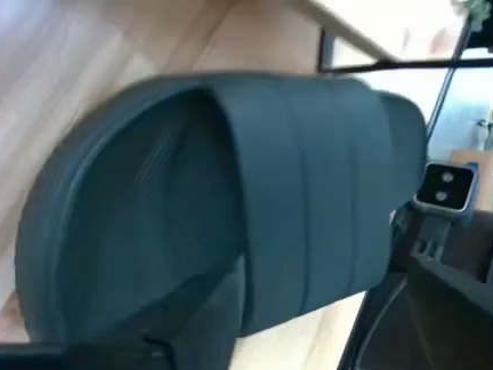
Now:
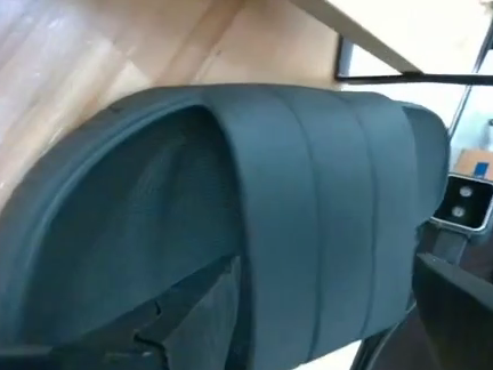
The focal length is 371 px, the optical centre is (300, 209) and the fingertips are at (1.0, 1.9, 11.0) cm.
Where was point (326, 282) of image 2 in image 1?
[314, 254]
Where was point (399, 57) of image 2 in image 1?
[375, 45]
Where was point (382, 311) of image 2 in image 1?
[365, 274]
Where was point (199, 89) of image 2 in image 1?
[199, 74]
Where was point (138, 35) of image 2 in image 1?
[145, 28]
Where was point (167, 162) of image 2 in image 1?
[172, 141]
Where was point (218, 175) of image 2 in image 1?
[217, 153]
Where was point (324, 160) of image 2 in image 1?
[312, 141]
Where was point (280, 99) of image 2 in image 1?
[272, 84]
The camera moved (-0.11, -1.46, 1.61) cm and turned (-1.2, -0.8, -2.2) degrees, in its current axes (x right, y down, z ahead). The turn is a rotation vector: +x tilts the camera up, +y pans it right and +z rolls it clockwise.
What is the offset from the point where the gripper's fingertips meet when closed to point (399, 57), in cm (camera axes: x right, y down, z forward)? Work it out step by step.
Match in image 1: (375, 45)
Lens distortion: small
With the camera's turn undone = (375, 45) rotated by (1.2, 0.8, 2.2) degrees = (388, 38)
Disparity in y = 38 - 57 = -19 px
Pixels from centre = 38 - 209 = -171 px
Depth = (focal length · move down - pixels from centre · move ahead) / disparity = (371 · (-1.46) - (-171) · 1.61) / (-19) = (-541.66 - (-275.31)) / (-19) = -266.35 / (-19) = 14.0 cm
Right of the camera = (x - centre x) · depth / focal length = (399 - 300) · 14.0 / 371 = 3.7 cm
Down from the camera = (y - centre y) · depth / focal length = (57 - 209) · 14.0 / 371 = -5.7 cm
Offset = (right, down, depth) - fingertips = (3.7, -5.7, 14.0) - (1.0, 1.9, 11.0) = (2.7, -7.6, 3.0) cm
If I closed now, would that point be between the fingertips? no
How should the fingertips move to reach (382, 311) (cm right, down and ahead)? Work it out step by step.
Match in image 1: (365, 274)
Lens distortion: small
With the camera's turn undone = (365, 274) rotated by (1.2, 0.8, 2.2) degrees = (368, 269)
Disparity in y = 269 - 311 = -42 px
Pixels from centre = 269 - 209 = 60 px
Depth = (focal length · move down - pixels from centre · move ahead) / disparity = (371 · (-1.46) - 60 · 1.61) / (-42) = (-541.66 - 96.6) / (-42) = -638.26 / (-42) = 15.2 cm
Right of the camera = (x - centre x) · depth / focal length = (382 - 300) · 15.2 / 371 = 3.4 cm
Down from the camera = (y - centre y) · depth / focal length = (311 - 209) · 15.2 / 371 = 4.2 cm
Offset = (right, down, depth) - fingertips = (3.4, 4.2, 15.2) - (1.0, 1.9, 11.0) = (2.4, 2.3, 4.2) cm
If I closed now, would that point be between the fingertips? no
